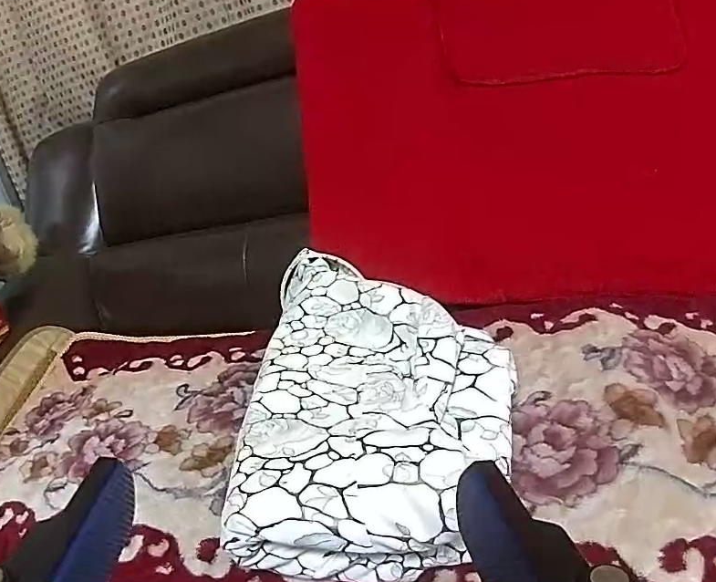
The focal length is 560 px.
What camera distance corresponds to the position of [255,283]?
86.7cm

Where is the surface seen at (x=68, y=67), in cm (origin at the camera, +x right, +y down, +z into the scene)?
(-65.2, -52.9, 111.6)

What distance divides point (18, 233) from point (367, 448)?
0.88 meters

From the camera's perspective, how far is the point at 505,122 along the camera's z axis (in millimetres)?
783

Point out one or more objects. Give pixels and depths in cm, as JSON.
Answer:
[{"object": "dark leather sofa", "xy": [190, 182], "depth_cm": 94.4}, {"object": "folded white patterned cloth", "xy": [372, 420], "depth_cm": 49.3}, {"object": "red blanket", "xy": [555, 146], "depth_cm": 75.9}]

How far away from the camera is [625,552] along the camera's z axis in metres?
0.38

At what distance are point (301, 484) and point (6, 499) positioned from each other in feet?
1.45

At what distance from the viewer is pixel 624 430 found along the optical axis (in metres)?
0.48

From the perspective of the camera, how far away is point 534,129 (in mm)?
769

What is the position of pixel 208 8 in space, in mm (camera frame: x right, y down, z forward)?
(-292, -585, 1036)

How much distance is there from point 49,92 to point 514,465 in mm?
1268

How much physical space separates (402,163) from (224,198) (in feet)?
1.02

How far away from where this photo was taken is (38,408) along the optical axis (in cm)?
76.1

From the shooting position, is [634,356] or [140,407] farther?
[140,407]

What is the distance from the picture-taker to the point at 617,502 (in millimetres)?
418

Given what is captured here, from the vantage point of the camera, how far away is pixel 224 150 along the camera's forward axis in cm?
91.9

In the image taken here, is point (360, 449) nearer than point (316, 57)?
Yes

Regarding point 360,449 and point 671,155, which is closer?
point 360,449
